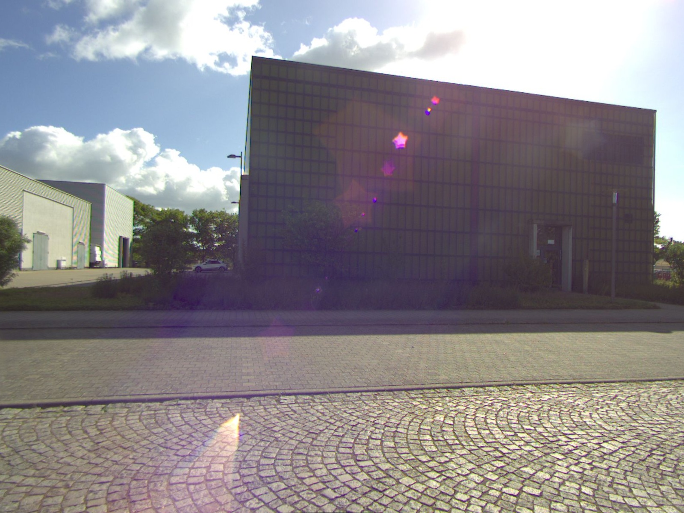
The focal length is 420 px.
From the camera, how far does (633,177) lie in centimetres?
2442

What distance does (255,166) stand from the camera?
1905cm

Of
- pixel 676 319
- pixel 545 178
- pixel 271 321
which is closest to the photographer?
pixel 271 321

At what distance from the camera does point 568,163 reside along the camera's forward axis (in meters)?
23.2

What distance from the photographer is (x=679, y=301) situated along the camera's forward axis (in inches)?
623

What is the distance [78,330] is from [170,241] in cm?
644

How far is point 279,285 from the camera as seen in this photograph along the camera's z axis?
12701mm

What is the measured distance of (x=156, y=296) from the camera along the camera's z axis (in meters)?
11.6

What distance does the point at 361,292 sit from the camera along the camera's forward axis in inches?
524

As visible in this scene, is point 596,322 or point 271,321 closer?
point 271,321

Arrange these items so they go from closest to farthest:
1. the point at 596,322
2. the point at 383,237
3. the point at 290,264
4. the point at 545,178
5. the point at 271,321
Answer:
1. the point at 271,321
2. the point at 596,322
3. the point at 383,237
4. the point at 290,264
5. the point at 545,178

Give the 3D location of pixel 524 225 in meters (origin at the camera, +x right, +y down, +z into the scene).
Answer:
(9.72, -1.57, 22.59)

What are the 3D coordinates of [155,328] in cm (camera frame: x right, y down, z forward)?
(-349, 129, 782)

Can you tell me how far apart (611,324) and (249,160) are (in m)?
15.1

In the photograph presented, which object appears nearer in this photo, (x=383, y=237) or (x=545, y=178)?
(x=383, y=237)

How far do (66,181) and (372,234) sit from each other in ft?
192

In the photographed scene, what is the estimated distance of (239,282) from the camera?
12.9 m

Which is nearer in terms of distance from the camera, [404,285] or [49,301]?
[49,301]

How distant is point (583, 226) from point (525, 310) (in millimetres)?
14663

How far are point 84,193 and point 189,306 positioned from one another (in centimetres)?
6174

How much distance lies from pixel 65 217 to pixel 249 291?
48.1 m

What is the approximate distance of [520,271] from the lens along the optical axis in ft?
61.6

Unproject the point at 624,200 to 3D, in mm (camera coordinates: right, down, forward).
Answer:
(16106, -3062, 24305)
